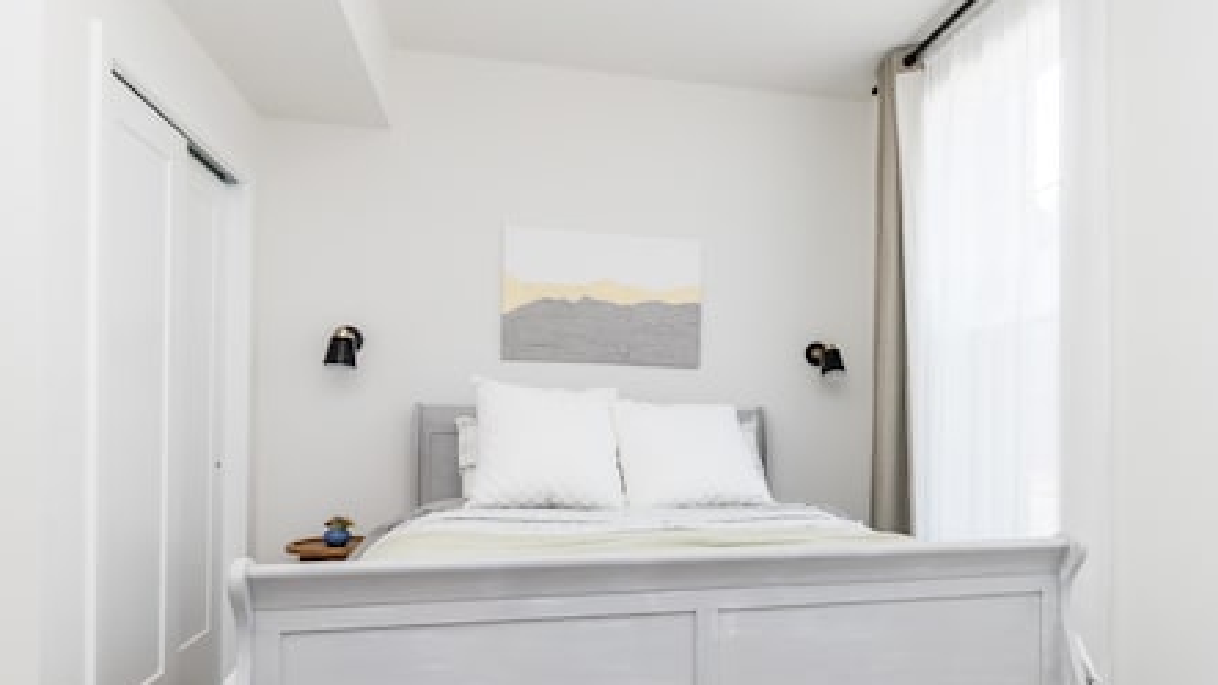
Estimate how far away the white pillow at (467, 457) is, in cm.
315.2
